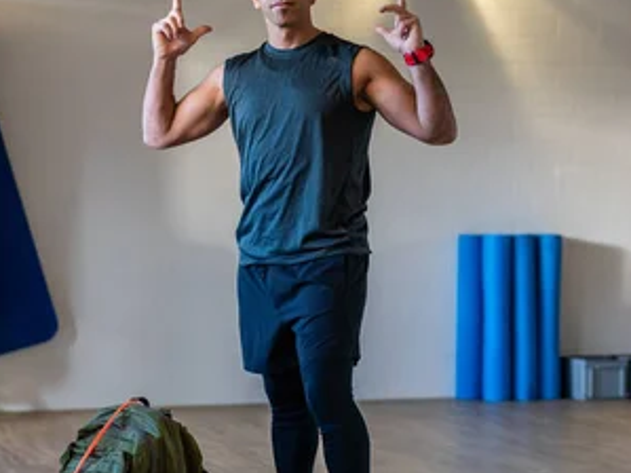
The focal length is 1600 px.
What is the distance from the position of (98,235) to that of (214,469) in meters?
2.54

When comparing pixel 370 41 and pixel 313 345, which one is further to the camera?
pixel 370 41

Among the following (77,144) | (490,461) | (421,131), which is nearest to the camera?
(421,131)

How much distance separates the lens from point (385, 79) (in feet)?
12.7

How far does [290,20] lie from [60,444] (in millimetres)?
3564

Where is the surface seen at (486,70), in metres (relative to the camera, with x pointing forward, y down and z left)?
(9.21, -0.96, -0.99)

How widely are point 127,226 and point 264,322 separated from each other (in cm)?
466

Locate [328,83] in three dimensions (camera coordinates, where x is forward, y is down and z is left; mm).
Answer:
(3907, -372, -31)

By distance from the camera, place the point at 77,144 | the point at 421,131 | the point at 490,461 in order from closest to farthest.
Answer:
the point at 421,131
the point at 490,461
the point at 77,144

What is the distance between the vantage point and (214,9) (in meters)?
8.69

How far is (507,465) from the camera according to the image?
6369 millimetres

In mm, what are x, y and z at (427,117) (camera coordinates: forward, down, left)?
(3803, -283, -266)

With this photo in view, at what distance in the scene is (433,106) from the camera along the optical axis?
3.78 meters

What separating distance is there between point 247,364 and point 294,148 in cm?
60

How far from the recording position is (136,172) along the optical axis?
861cm

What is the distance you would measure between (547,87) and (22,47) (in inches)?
119

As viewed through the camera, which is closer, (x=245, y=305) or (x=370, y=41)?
(x=245, y=305)

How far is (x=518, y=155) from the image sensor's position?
30.5 ft

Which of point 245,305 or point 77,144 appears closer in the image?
point 245,305

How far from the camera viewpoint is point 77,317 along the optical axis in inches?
334

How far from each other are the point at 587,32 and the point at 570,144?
67 centimetres

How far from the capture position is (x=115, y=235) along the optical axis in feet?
28.1

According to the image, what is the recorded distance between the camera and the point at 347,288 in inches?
154
